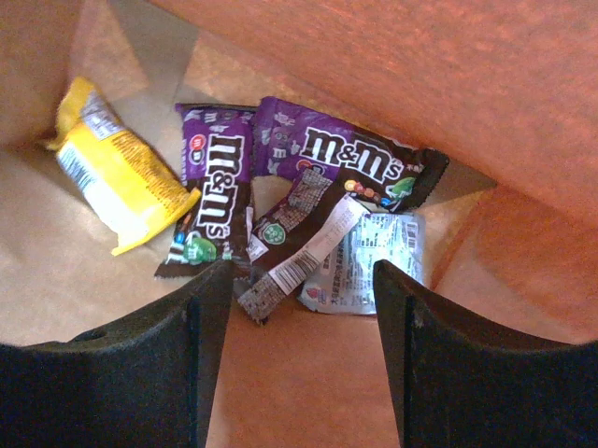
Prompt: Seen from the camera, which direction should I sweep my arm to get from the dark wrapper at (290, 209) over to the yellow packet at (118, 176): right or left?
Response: left

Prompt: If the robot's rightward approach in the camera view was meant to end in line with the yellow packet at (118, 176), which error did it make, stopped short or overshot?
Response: overshot

